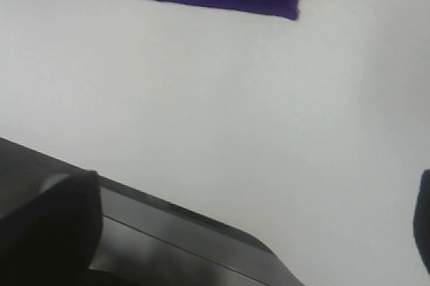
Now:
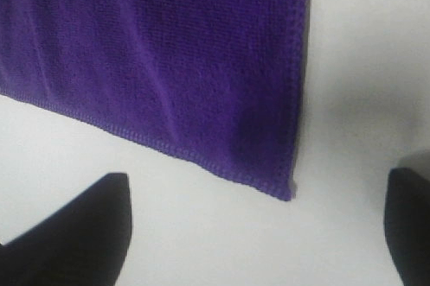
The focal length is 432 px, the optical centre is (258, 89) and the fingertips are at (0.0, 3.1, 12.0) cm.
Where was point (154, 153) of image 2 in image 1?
[201, 9]
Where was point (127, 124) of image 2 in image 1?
out of view
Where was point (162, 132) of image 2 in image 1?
out of view
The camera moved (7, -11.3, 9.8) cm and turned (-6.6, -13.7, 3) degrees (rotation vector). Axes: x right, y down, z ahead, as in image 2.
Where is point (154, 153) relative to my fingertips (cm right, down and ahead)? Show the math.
Same point in image 1: (201, 9)
Lens distortion: small
Corrected for the turn = (201, 9) rotated by (6.6, 13.7, -3) degrees = (299, -43)
Shift in y = -43 - 153 = -196 px
Pixels from centre = -43 - 89 = -132 px
Depth = (focal length * move down - pixels from centre * move ahead) / shift = (432 * (-11.3) - (-132) * 9.8) / (-196) = (-4881.6 - (-1293.6)) / (-196) = -3588 / (-196) = 18.3 cm
Right of the camera = (x - centre x) * depth / focal length = (154 - 258) * 18.3 / 432 = -4.4 cm
Down from the camera = (y - centre y) * depth / focal length = (153 - 89) * 18.3 / 432 = 2.7 cm
Offset = (right, down, depth) - fingertips = (-4.4, 2.7, 18.3) - (0.0, 3.1, 12.0) = (-4.4, -0.4, 6.3) cm
If I closed now, would that point be between the fingertips? no
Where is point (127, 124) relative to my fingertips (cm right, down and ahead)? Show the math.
Same point in image 1: out of view, so can't triangulate
Estimated depth ≈ 18.7 cm
Right of the camera = (x - centre x) * depth / focal length = (127 - 258) * 18.7 / 432 = -5.7 cm
Down from the camera = (y - centre y) * depth / focal length = (124 - 89) * 18.7 / 432 = 1.5 cm
Offset = (right, down, depth) - fingertips = (-5.7, 1.5, 18.7) - (0.0, 3.1, 12.0) = (-5.7, -1.6, 6.7) cm
If I closed now, would that point be between the fingertips? no
